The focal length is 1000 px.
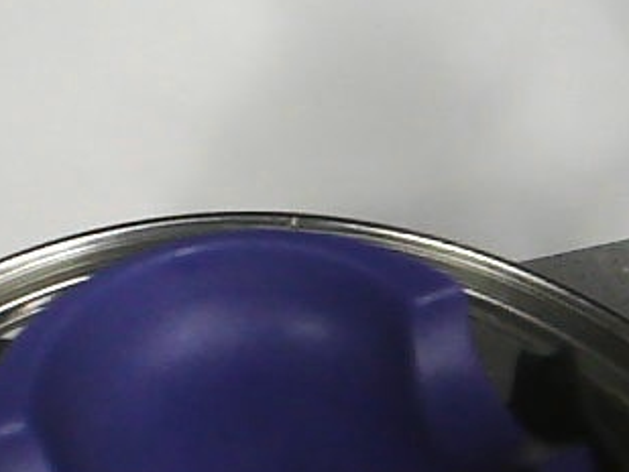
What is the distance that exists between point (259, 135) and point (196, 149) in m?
0.03

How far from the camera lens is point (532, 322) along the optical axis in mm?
178

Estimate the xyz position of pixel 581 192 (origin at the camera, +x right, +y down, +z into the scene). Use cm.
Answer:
(13.7, -2.3, 52.2)

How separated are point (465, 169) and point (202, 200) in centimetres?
13.0

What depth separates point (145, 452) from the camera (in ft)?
0.35

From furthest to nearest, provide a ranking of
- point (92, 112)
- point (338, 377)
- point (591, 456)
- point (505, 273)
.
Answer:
point (92, 112) → point (505, 273) → point (338, 377) → point (591, 456)

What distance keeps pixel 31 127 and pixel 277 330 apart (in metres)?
0.33

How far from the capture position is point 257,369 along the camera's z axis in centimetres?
11.6

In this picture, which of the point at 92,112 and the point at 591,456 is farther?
the point at 92,112

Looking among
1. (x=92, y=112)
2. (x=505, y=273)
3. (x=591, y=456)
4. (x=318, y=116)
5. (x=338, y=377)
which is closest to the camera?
(x=591, y=456)

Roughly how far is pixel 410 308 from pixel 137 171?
0.34 m

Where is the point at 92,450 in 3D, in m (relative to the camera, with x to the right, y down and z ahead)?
(-0.023, 0.022, 0.105)

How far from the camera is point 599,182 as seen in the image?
521mm

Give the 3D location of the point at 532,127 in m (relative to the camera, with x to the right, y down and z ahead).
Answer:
(0.105, -0.053, 0.487)

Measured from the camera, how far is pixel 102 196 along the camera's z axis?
44.8cm

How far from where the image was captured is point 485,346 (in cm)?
17.5

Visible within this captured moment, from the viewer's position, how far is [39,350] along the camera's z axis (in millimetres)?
106

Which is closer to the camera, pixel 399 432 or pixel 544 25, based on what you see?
pixel 399 432

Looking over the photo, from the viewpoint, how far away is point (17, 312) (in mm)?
171

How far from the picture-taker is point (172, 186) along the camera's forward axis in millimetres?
455

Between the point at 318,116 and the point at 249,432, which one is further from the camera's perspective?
the point at 318,116

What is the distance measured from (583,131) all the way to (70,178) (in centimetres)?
24.8
